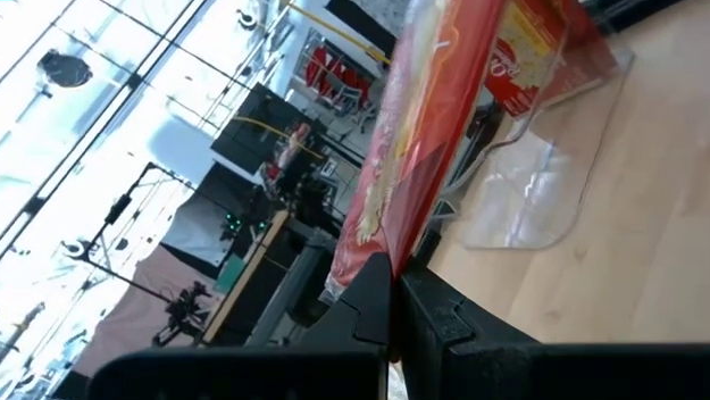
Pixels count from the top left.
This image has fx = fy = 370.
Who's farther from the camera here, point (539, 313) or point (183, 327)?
point (183, 327)
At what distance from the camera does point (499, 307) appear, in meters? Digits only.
0.31
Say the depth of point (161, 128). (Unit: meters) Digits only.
3.20
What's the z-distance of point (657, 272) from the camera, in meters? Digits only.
0.21
